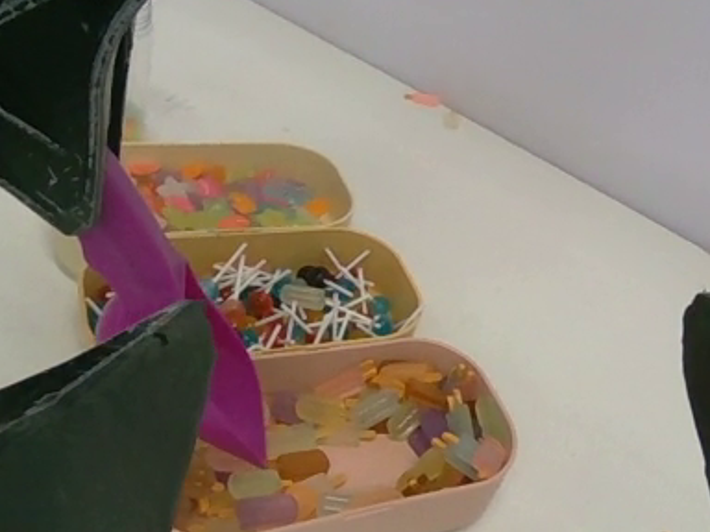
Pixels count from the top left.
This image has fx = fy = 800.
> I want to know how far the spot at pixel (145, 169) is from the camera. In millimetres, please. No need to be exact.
554 mm
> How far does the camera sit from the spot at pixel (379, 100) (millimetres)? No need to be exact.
778 mm
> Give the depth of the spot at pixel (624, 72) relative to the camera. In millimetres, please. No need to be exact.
668 mm
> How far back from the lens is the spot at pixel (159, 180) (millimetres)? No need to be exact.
551 mm
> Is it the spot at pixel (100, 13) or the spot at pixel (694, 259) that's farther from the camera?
The spot at pixel (694, 259)
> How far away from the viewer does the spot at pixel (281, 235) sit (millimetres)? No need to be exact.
512 mm
